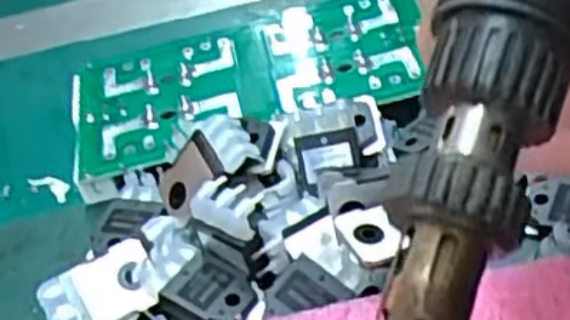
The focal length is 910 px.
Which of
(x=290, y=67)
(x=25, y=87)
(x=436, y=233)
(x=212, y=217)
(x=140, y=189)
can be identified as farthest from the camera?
(x=25, y=87)

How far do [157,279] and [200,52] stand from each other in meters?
0.090

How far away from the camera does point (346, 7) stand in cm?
27.6

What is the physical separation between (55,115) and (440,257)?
0.195m

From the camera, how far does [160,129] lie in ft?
0.827

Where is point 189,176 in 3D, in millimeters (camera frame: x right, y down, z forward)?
(-23, 4, 218)

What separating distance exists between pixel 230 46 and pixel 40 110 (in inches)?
2.58

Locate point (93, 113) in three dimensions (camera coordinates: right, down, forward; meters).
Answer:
(-0.055, -0.013, 0.263)

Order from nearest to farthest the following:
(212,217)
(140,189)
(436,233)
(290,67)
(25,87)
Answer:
(436,233)
(212,217)
(140,189)
(290,67)
(25,87)

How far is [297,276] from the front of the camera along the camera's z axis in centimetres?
19.9

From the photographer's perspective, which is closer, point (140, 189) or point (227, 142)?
point (227, 142)

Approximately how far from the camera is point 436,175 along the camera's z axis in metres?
0.114

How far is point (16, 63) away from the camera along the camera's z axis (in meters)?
0.303

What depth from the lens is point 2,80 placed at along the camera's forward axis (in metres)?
0.300

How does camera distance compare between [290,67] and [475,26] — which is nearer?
[475,26]

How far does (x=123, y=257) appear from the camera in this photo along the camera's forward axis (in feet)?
0.686

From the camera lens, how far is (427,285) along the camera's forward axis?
0.374ft

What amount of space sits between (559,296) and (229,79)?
0.122m

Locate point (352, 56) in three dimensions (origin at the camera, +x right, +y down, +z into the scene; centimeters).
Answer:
(1.9, -2.9, 25.7)

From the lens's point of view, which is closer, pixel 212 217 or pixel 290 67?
pixel 212 217

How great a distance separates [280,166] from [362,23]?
0.222 feet

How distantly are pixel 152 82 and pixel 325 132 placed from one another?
6.7cm

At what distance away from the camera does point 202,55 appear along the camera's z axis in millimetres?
272
